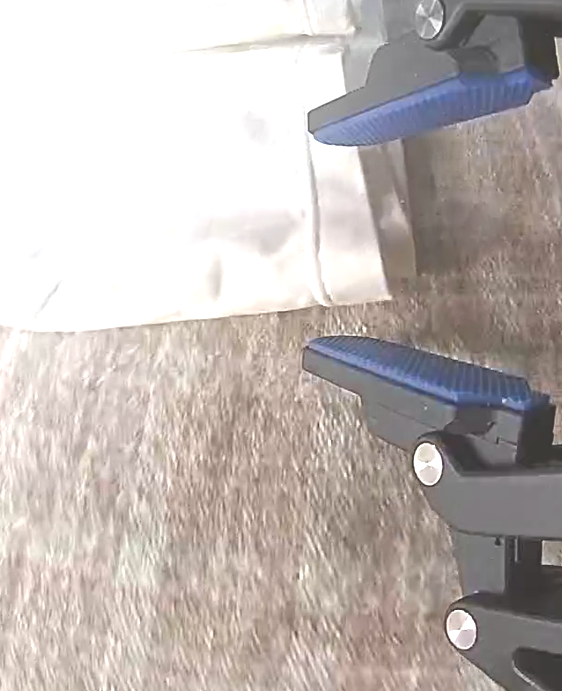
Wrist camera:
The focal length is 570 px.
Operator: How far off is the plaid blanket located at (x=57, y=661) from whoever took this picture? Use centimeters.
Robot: 11.2 centimeters.
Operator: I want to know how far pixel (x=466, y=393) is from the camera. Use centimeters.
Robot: 8.4 centimeters.
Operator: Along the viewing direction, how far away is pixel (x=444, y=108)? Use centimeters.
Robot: 8.4 centimeters.
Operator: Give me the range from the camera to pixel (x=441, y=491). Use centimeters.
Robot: 8.7 centimeters.
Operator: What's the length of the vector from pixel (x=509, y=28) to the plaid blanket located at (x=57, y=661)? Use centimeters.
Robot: 15.1 centimeters.
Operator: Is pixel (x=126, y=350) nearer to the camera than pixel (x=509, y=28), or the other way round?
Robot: Pixel (x=509, y=28).
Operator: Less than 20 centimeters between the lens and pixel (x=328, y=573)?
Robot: Yes.
